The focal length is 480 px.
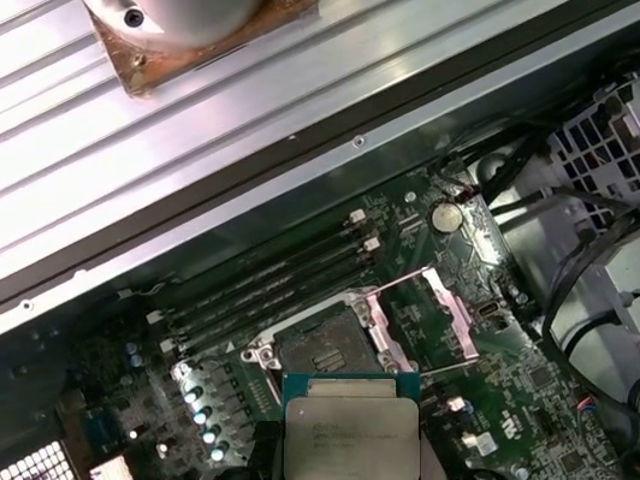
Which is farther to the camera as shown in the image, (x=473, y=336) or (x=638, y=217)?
(x=473, y=336)

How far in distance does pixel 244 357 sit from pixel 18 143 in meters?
0.234

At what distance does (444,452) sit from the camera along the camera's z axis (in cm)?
12.7

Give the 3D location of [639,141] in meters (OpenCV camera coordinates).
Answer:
(0.171, -0.053, 0.252)

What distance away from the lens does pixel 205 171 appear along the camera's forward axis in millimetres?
350

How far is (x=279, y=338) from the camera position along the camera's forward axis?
31.7cm

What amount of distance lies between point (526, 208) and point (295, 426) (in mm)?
259

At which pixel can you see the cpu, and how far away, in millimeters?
[350, 457], 147 millimeters

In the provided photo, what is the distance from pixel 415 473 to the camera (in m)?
0.148

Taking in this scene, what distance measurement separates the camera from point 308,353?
1.035 feet

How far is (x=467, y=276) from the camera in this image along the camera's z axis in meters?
0.321

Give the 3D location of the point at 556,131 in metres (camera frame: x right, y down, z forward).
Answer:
(0.160, -0.073, 0.322)

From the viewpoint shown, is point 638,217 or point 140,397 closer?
point 638,217

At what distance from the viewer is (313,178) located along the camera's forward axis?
179 millimetres

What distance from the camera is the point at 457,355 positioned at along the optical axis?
0.316m

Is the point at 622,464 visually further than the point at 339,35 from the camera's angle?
No

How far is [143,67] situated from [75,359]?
0.696ft

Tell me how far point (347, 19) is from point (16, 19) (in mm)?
253
